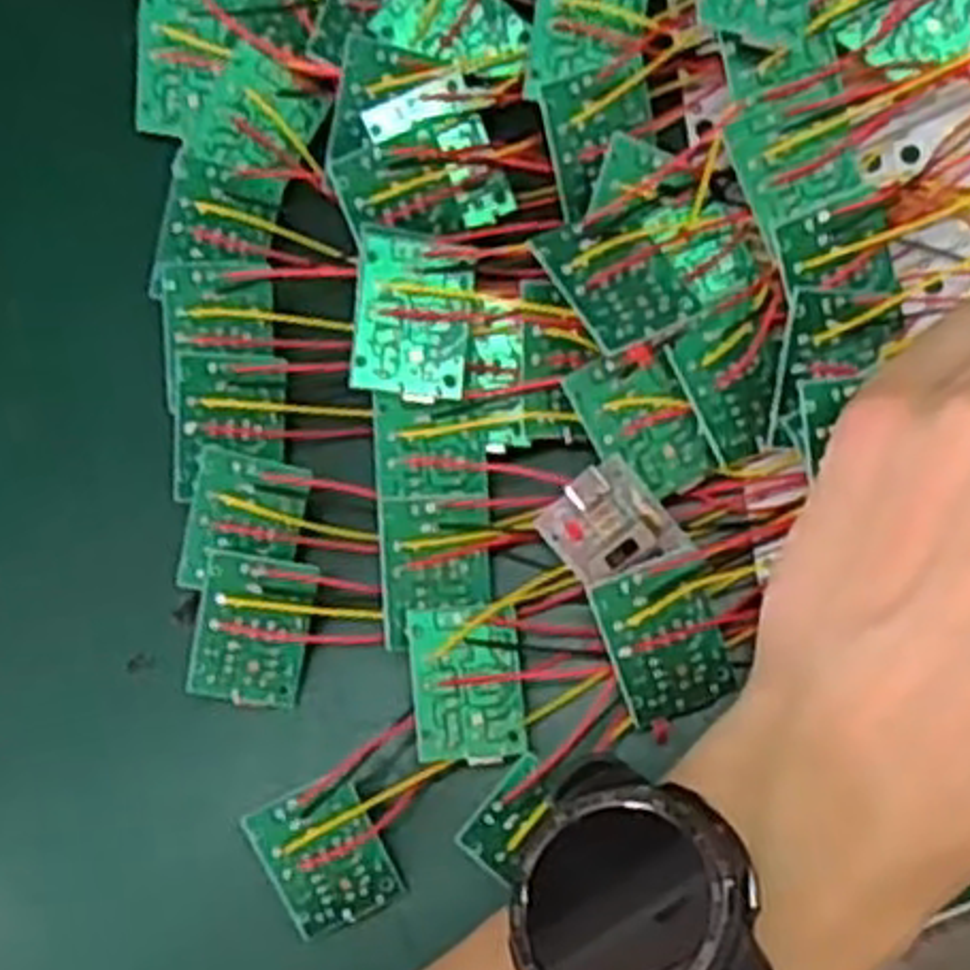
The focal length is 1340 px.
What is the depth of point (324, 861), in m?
0.311
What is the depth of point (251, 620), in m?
0.320
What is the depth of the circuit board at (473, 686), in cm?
31.1
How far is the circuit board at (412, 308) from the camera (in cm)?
30.7
